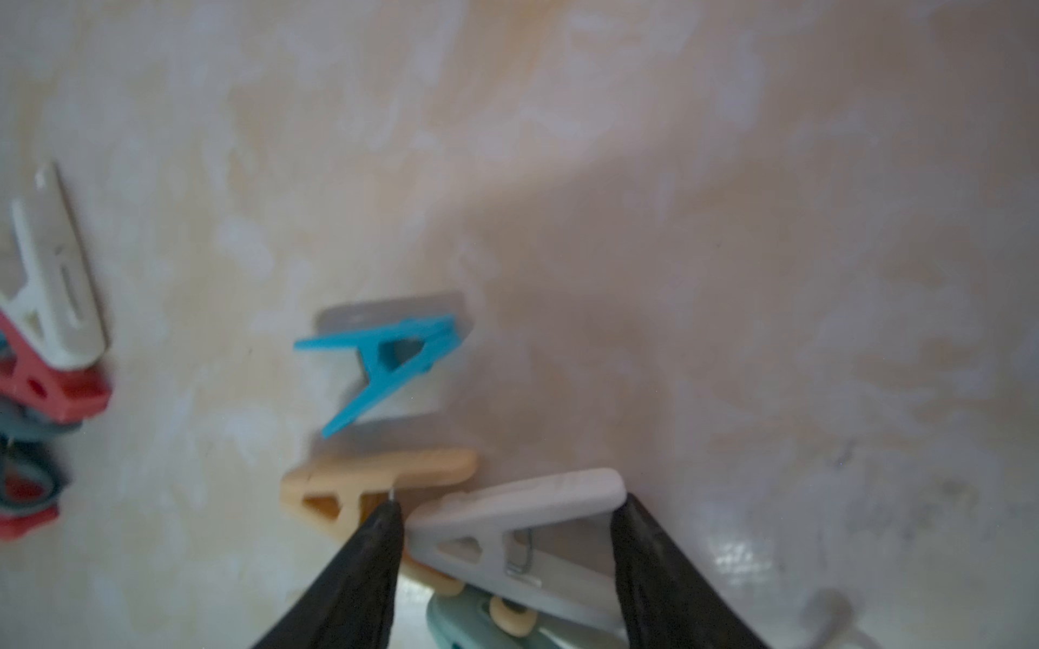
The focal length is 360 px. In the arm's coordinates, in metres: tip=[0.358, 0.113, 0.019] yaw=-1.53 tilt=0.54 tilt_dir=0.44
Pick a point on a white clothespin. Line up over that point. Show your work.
White clothespin: at (550, 584)
Spot straight below the gripper: (512, 524)
Error right in the image ~ 0.009 m
Error up in the image ~ -0.013 m
Image right, in the arm's axes = (cos(yaw), sin(yaw)) = (cos(-1.53), sin(-1.53)) = (0.041, -0.999)
Image up, in the arm's axes = (-sin(yaw), cos(yaw)) = (0.999, 0.041)
Move = error right * image right + error up * image up = 0.009 * (0.041, -0.999) + (-0.013) * (0.999, 0.041) = (-0.013, -0.010) m
Target = tip + move = (0.358, 0.113) + (-0.013, -0.010) = (0.345, 0.103) m
Length of the move = sqrt((-0.013)**2 + (-0.010)**2) = 0.016 m
Lined up before moving (within 0.02 m)? 0.016 < 0.02, so yes
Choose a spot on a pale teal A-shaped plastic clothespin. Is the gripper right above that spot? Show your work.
Pale teal A-shaped plastic clothespin: at (398, 350)
Spot straight below the gripper: (512, 524)
Error right in the image ~ -0.036 m
Error up in the image ~ 0.042 m
Image right, in the arm's axes = (cos(yaw), sin(yaw)) = (cos(-1.53), sin(-1.53)) = (0.041, -0.999)
Image up, in the arm's axes = (-sin(yaw), cos(yaw)) = (0.999, 0.041)
Move = error right * image right + error up * image up = -0.036 * (0.041, -0.999) + 0.042 * (0.999, 0.041) = (0.040, 0.038) m
Target = tip + move = (0.358, 0.113) + (0.040, 0.038) = (0.398, 0.151) m
Length of the move = sqrt(0.040**2 + 0.038**2) = 0.055 m
Lined up (within 0.02 m)? 0.055 >= 0.02, so no
